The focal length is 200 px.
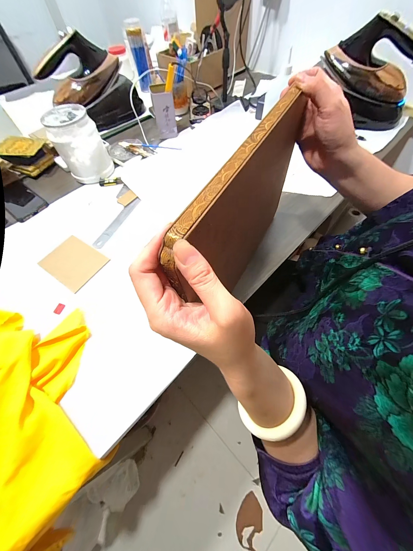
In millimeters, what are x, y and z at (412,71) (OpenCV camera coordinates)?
(621, -617, 608)

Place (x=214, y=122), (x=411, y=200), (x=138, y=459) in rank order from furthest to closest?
(x=138, y=459)
(x=214, y=122)
(x=411, y=200)

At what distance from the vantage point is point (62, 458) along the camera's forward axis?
26.8 cm

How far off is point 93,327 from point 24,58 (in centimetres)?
259.0

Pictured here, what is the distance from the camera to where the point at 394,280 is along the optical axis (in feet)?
0.66

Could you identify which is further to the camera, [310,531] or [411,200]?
[411,200]

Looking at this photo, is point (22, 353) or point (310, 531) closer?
point (310, 531)

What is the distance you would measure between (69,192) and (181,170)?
0.34 meters

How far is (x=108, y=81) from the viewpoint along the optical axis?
2.282 feet

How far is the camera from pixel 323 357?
0.23m

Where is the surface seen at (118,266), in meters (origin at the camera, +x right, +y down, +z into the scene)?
(-0.185, -0.018, 0.424)

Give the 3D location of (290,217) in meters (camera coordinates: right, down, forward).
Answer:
(0.196, -0.134, 0.466)

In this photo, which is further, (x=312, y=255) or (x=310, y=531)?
(x=312, y=255)

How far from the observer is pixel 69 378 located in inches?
12.48

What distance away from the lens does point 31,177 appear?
0.60 meters

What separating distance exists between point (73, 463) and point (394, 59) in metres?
1.21

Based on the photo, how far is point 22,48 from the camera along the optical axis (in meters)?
1.54

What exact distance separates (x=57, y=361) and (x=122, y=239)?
26.2 centimetres

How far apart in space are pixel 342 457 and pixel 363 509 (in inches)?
1.32

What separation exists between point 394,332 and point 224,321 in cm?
16.0

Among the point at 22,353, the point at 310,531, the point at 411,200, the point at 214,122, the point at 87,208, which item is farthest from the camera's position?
the point at 214,122

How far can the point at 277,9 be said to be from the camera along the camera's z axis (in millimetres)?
874

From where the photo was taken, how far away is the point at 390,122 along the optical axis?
2.126ft
